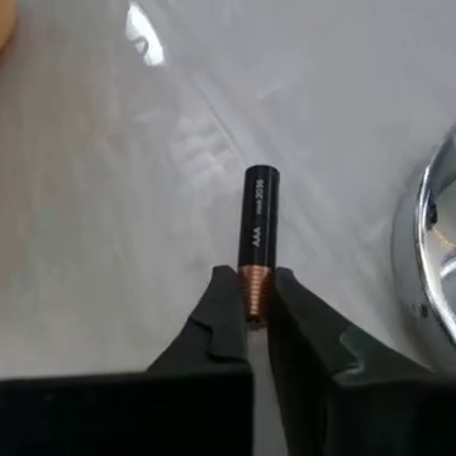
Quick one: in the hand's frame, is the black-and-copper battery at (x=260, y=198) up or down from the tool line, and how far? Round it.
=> 1 inch up
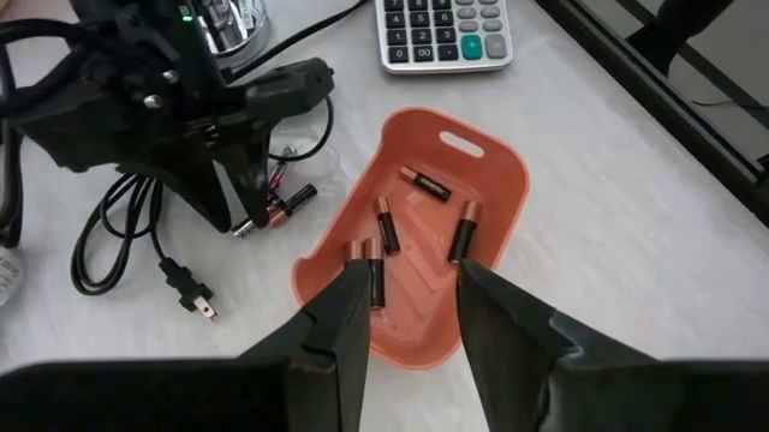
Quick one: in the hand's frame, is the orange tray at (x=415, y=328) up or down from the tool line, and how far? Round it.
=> 4 inches down
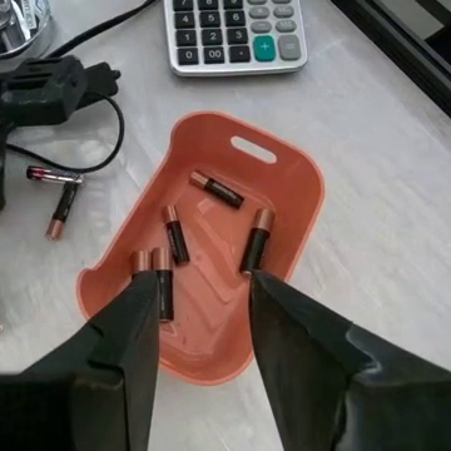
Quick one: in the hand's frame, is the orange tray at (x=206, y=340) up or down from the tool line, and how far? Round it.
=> 4 inches down
